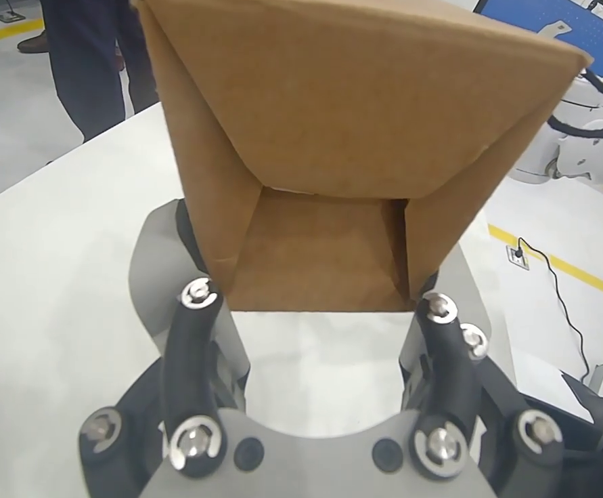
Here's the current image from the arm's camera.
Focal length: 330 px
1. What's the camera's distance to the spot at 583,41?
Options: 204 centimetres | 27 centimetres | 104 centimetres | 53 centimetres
204 centimetres
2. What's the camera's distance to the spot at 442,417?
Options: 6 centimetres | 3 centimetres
6 centimetres
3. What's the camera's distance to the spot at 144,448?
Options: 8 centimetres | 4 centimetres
8 centimetres
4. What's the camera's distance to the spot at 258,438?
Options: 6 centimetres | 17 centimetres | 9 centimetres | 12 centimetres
6 centimetres
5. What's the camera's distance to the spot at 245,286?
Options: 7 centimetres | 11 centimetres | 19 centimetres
11 centimetres
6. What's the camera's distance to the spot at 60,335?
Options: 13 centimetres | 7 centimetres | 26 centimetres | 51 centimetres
26 centimetres
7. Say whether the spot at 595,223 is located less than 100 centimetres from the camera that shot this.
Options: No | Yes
No
